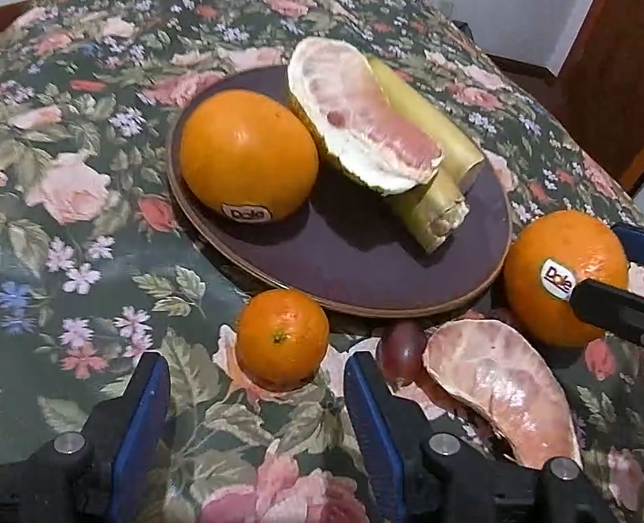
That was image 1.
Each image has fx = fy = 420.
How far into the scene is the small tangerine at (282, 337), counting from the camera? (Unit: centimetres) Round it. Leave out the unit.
14
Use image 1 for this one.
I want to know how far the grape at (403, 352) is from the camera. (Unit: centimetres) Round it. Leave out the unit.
16
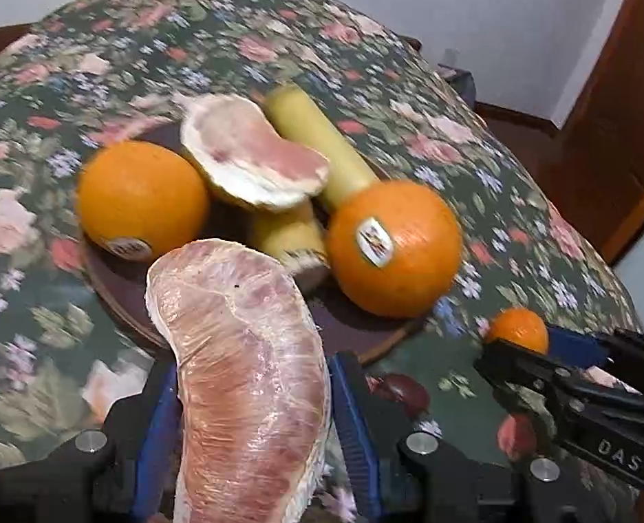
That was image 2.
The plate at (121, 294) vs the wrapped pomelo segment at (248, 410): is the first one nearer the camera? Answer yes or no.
No.
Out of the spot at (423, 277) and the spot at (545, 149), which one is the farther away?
spot at (545, 149)
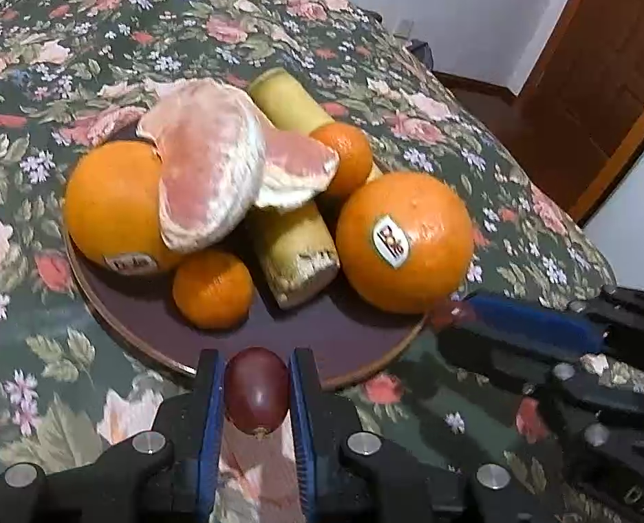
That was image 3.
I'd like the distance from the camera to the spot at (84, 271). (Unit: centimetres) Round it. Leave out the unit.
15
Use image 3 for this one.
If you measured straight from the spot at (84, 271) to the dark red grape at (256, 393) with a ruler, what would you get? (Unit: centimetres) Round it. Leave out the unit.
10
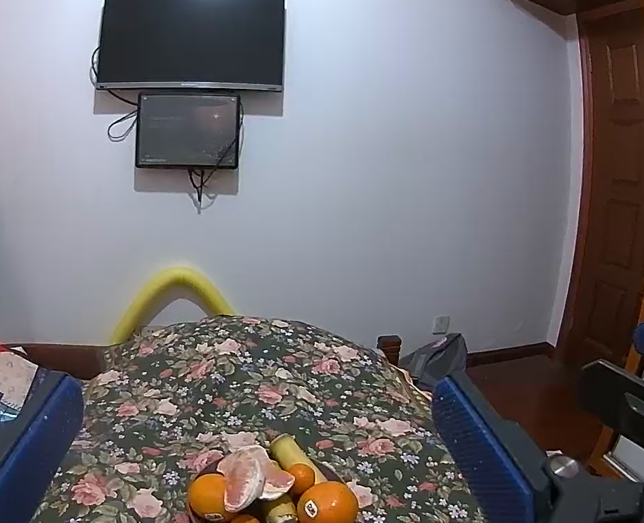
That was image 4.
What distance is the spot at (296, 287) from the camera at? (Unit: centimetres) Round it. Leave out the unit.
181
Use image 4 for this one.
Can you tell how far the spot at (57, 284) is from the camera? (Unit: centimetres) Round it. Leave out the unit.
150
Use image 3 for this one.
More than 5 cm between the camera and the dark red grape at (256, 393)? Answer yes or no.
Yes.
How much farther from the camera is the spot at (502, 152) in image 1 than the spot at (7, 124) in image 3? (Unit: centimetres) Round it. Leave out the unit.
7
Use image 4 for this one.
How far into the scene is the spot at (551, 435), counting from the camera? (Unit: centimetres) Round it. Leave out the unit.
155
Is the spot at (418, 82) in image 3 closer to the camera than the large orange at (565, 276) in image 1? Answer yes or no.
No.
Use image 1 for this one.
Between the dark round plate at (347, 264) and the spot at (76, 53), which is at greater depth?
spot at (76, 53)
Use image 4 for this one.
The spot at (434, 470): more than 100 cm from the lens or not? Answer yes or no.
No.
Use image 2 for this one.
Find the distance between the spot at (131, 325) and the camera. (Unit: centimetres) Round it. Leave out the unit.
16
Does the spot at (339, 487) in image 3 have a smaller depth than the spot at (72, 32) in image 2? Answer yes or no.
Yes.
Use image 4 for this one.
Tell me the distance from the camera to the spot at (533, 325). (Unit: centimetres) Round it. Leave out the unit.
231
